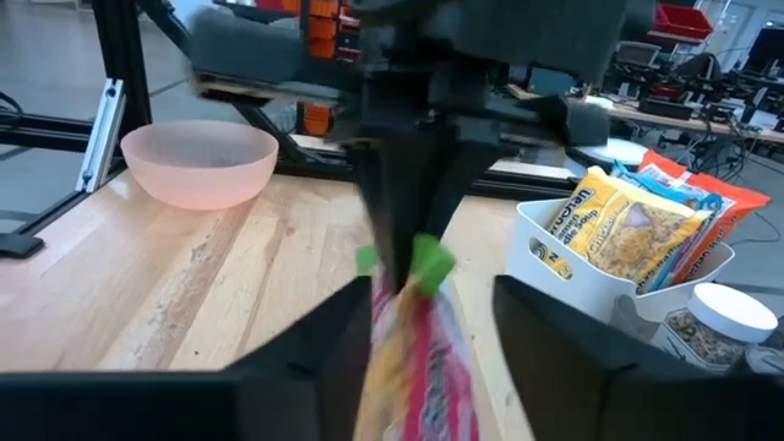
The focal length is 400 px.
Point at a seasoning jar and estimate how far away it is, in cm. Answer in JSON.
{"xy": [706, 332], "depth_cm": 25.3}
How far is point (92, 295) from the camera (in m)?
0.326
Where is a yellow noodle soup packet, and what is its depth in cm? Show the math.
Pixel: (625, 227)
Edge pixels: (577, 187), (674, 254)
Span in pixels = √((674 − 577)² + (254 − 187)²) = 118 px
Real span ≈ 11.2 cm
Depth = focal length × real span / span in pixels = 400 × 11.2 / 118 = 38.0 cm
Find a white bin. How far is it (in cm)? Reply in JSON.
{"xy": [589, 292], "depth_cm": 33.7}
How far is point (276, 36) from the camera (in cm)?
11.7
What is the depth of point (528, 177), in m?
0.675
